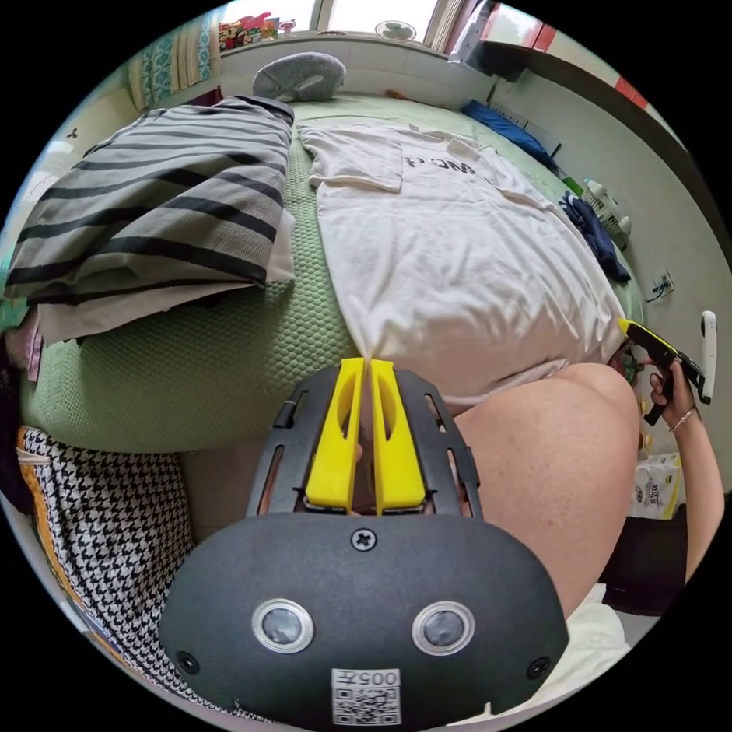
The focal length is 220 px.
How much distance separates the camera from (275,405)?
9.47 inches

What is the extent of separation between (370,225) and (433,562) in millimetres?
342

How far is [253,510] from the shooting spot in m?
0.056

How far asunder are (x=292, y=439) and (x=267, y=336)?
18.9 cm

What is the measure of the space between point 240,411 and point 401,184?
1.481 feet

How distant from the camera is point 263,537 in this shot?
0.043 meters

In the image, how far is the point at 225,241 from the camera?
0.147m

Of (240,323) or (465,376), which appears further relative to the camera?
(465,376)

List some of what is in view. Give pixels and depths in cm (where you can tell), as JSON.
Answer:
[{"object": "striped garment", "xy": [155, 205]}, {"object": "green bed", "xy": [224, 361], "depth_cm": 22.5}, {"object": "white short sleeve shirt", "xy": [451, 260], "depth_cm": 26.8}]

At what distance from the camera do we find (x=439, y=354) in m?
0.259

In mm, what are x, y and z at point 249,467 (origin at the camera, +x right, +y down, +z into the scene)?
(-422, 360, 675)

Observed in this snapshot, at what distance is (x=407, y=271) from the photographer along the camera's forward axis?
25.7 centimetres

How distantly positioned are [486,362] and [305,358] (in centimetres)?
24.5

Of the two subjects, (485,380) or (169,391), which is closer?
(169,391)

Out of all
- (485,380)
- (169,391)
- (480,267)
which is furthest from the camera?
(485,380)

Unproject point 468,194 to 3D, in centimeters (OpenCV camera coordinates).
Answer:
(20.6, -34.8, 33.7)

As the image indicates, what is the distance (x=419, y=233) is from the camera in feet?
0.919

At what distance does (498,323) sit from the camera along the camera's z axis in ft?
0.882
